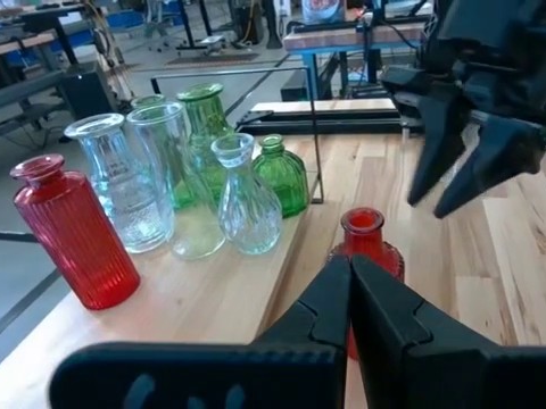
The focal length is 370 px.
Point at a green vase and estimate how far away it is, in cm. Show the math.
Pixel: (279, 168)
Opposite edges: (262, 140), (304, 208)
Size in pixels = √((304 − 262)² + (208 − 140)²) = 80 px
Real size ≈ 8.9 cm
Depth = focal length × real size ÷ size in pixels = 370 × 8.9 ÷ 80 = 41.2 cm
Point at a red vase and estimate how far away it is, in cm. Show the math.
Pixel: (57, 202)
Opposite edges: (29, 160), (123, 301)
Size in pixels = √((123 − 29)² + (301 − 160)²) = 169 px
Real size ≈ 13.7 cm
Depth = focal length × real size ÷ size in pixels = 370 × 13.7 ÷ 169 = 30.0 cm
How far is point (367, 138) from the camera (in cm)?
66.3
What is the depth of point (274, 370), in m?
0.035
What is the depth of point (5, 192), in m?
2.604
